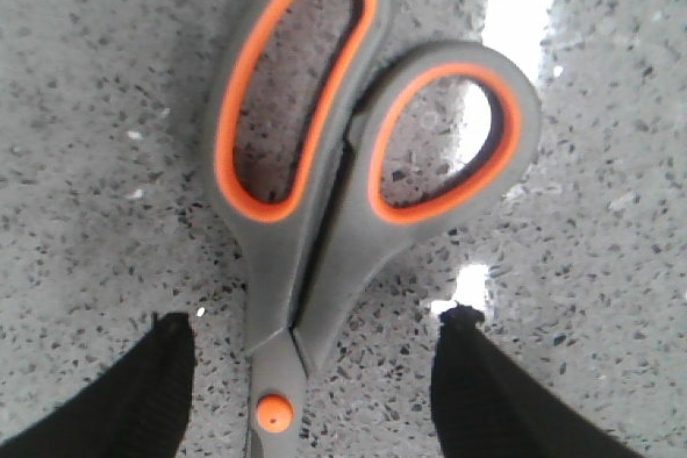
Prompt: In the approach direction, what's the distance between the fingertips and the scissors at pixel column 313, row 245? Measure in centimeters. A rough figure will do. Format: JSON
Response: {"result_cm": 4}

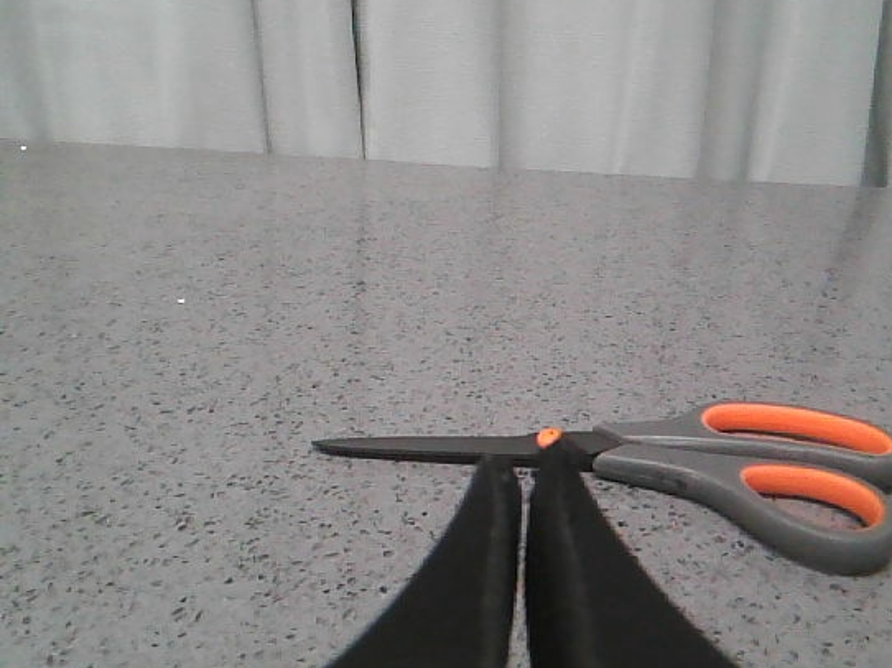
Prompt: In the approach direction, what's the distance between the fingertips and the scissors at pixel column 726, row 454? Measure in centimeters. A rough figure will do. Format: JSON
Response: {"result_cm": 14}

